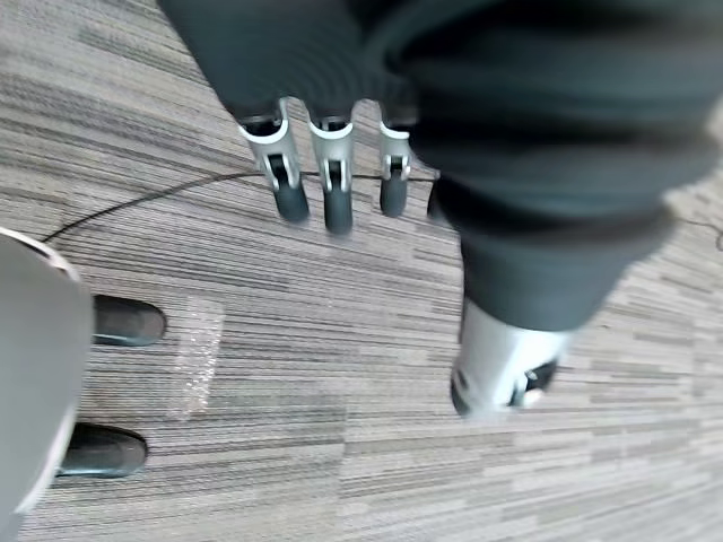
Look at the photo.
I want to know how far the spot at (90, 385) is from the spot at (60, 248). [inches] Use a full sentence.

The segment joining the spot at (90, 385) and the spot at (60, 248) has a length of 7.8 in.

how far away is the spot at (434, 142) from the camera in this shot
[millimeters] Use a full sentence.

Seen from the camera, the spot at (434, 142) lies at a depth of 81 mm.

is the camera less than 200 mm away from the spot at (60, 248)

no

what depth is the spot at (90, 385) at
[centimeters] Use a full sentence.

From the viewpoint of this photo, the spot at (90, 385) is 49.2 cm away.

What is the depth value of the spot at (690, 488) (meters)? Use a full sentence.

Measured from the camera, the spot at (690, 488) is 1.295 m away.

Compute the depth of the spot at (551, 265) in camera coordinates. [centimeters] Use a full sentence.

The spot at (551, 265) has a depth from the camera of 12.0 cm.

